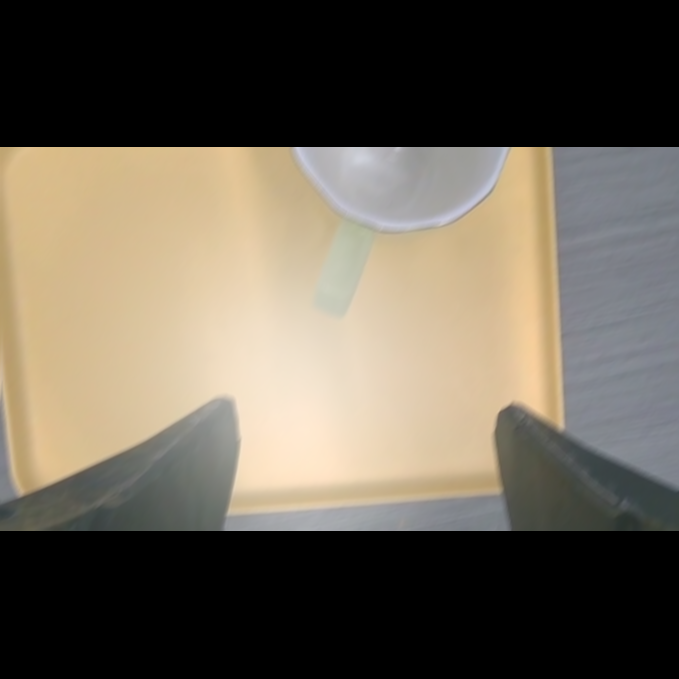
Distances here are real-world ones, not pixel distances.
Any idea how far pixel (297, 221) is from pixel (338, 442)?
12.6 centimetres
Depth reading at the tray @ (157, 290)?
31.7 centimetres
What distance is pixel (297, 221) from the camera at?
31.4 centimetres
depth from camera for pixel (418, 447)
32.1 centimetres
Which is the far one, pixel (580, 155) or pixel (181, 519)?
pixel (580, 155)
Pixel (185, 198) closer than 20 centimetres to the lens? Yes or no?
no
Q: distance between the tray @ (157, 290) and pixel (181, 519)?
22.8 centimetres
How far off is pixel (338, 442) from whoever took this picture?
32.1 centimetres
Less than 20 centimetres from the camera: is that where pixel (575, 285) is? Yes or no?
no
